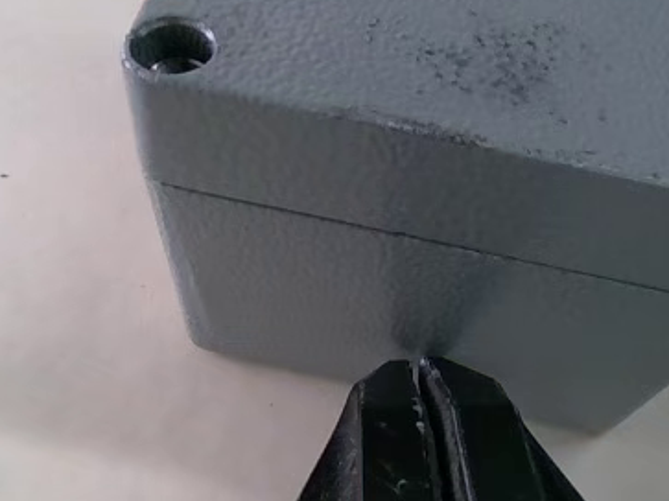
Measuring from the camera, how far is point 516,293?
8.2 cm

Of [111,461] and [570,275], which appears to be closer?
[570,275]

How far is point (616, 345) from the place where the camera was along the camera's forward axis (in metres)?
0.09

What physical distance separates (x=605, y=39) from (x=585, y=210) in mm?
17

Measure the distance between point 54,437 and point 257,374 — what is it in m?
0.03

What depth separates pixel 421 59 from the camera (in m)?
0.07

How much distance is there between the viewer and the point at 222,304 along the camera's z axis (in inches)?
3.67

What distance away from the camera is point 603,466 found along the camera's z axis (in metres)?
0.11

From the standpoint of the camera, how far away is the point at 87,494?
0.335 ft

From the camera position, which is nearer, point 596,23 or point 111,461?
point 596,23

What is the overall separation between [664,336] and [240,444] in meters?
0.06

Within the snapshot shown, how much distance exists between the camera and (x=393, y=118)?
66 mm

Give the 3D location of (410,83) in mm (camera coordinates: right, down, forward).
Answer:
(7, -15, 67)

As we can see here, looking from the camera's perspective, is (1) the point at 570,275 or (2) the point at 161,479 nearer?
(1) the point at 570,275

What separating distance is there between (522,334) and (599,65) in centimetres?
3.1

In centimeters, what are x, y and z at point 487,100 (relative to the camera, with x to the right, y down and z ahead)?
(1.4, -1.3, 6.7)

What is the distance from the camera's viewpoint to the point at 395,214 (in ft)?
0.25

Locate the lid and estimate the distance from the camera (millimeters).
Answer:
[496, 52], 71 millimeters
